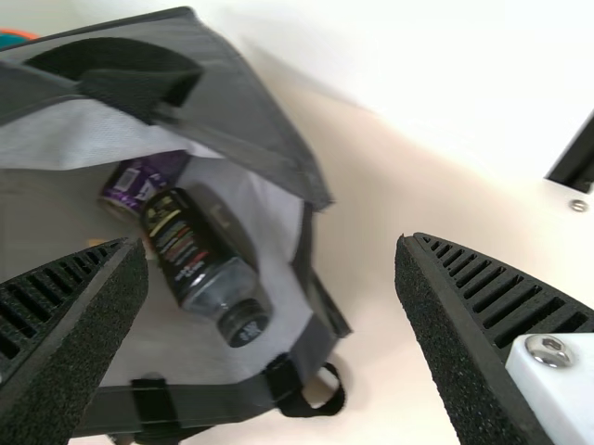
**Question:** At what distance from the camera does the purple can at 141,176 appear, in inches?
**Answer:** 14.4 inches, roughly.

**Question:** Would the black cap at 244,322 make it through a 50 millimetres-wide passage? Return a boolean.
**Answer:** True

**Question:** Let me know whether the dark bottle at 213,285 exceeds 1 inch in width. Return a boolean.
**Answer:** True

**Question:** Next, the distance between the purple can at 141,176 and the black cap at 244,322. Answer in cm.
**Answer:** My estimate is 19.0 centimetres.

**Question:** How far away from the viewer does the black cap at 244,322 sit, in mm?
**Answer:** Close to 280 millimetres.

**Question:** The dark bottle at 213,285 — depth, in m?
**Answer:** It's 0.284 metres away.

